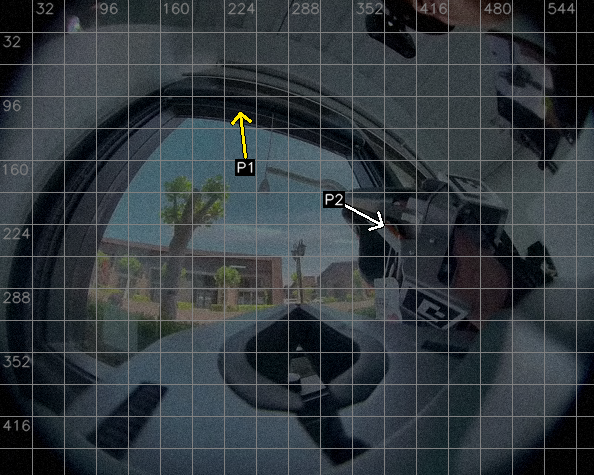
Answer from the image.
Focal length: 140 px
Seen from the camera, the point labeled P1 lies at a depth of 0.372 meters.
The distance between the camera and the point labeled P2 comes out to 0.138 meters.
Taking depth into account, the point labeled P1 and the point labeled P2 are 0.555 meters apart.
